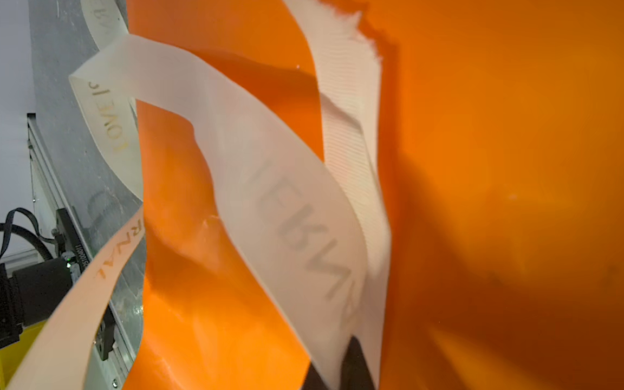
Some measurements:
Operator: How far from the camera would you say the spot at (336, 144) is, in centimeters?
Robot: 9 cm from the camera.
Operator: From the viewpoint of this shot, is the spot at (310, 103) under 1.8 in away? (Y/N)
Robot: N
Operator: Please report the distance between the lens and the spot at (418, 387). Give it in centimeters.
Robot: Depth: 9 cm.
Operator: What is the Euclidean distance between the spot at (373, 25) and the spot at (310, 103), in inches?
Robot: Roughly 1 in.
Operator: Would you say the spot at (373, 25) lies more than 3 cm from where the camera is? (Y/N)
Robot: Y
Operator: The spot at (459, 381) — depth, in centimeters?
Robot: Somewhere near 8 cm.
